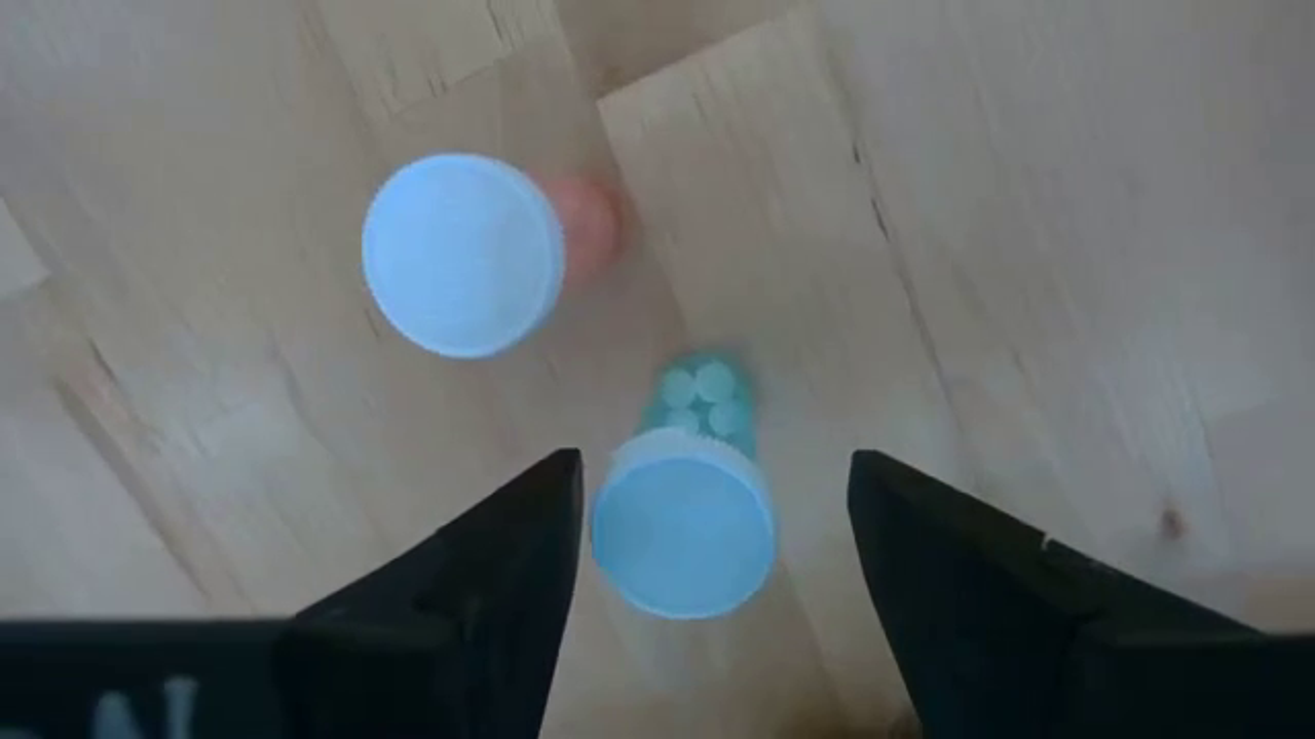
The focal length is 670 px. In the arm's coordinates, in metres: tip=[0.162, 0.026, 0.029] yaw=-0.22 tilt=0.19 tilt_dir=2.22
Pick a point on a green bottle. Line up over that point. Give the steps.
Green bottle: at (685, 514)
Spot straight below the gripper: (721, 482)
Gap right in the image ≈ -0.004 m
Gap up in the image ≈ 0.004 m
Image right, in the arm's axes = (cos(yaw), sin(yaw)) = (cos(-0.22), sin(-0.22)) = (0.976, -0.218)
Image up, in the arm's axes = (-sin(yaw), cos(yaw)) = (0.218, 0.976)
Move = gap right × image right + gap up × image up = -0.004 × (0.976, -0.218) + 0.004 × (0.218, 0.976) = (-0.003, 0.005) m
Goal = tip + move = (0.162, 0.026) + (-0.003, 0.005) = (0.159, 0.031) m
Length of the move = √((-0.003)² + 0.005²) = 0.006 m
Lined up already (within 0.02 m)? 0.006 < 0.02, so yes
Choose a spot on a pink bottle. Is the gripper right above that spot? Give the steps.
Pink bottle: at (469, 251)
Spot straight below the gripper: (721, 482)
Gap right in the image ≈ -0.032 m
Gap up in the image ≈ 0.038 m
Image right, in the arm's axes = (cos(yaw), sin(yaw)) = (cos(-0.22), sin(-0.22)) = (0.976, -0.218)
Image up, in the arm's axes = (-sin(yaw), cos(yaw)) = (0.218, 0.976)
Move = gap right × image right + gap up × image up = -0.032 × (0.976, -0.218) + 0.038 × (0.218, 0.976) = (-0.023, 0.044) m
Goal = tip + move = (0.162, 0.026) + (-0.023, 0.044) = (0.139, 0.070) m
Length of the move = √((-0.023)² + 0.044²) = 0.050 m
Lined up (within 0.02 m)? 0.050 ≥ 0.02, so no
